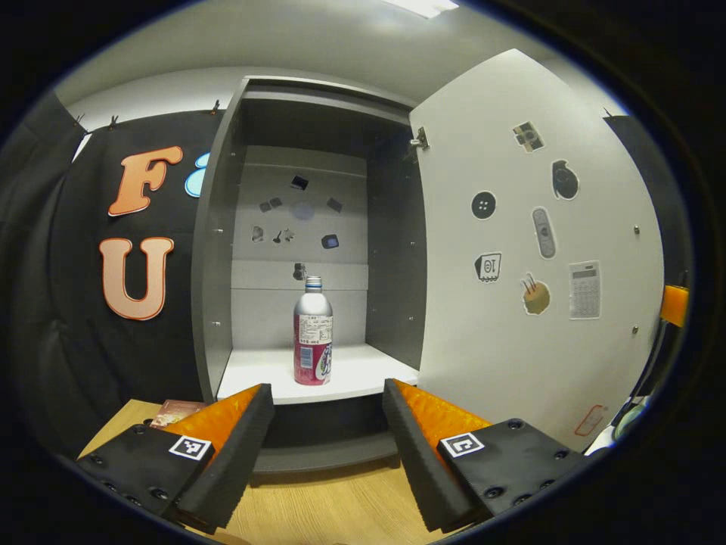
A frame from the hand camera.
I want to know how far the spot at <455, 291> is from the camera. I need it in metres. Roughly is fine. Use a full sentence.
The distance between the lens and the spot at <455, 291> is 0.34 metres.
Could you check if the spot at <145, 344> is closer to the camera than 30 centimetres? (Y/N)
N.
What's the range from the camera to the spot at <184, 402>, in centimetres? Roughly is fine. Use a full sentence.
The spot at <184, 402> appears at a camera distance of 46 centimetres.
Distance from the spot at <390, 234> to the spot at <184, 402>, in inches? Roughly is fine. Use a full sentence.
The spot at <184, 402> and the spot at <390, 234> are 31 inches apart.
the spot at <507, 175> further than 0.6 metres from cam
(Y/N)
N.
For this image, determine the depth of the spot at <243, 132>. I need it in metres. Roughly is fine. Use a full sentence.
Seen from the camera, the spot at <243, 132> lies at a depth of 0.41 metres.
